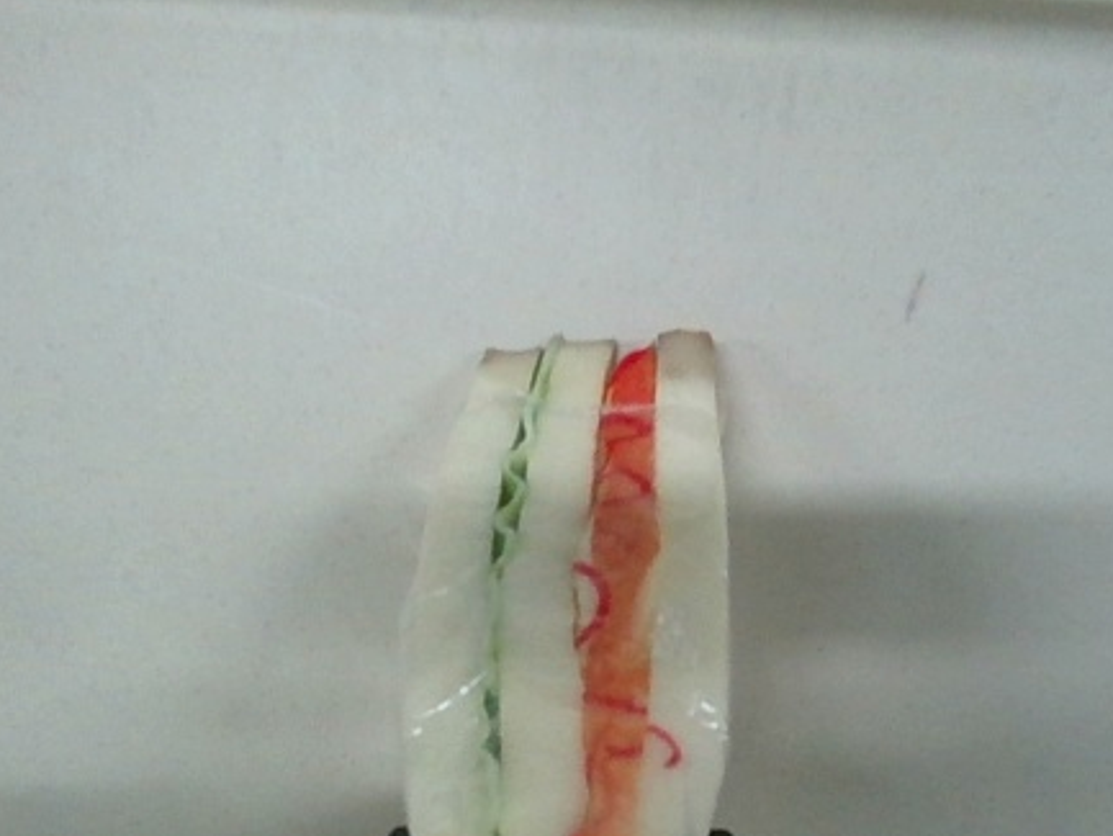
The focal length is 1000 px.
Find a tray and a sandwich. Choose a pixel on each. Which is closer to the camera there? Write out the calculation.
Tray: pixel (122, 315), depth ≈ 19.3 cm
Sandwich: pixel (569, 626), depth ≈ 14.6 cm
Comparison: 14.6 < 19.3
Closer: sandwich
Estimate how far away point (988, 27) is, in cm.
19.1
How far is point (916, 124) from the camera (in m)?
0.194
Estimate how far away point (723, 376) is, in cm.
20.0
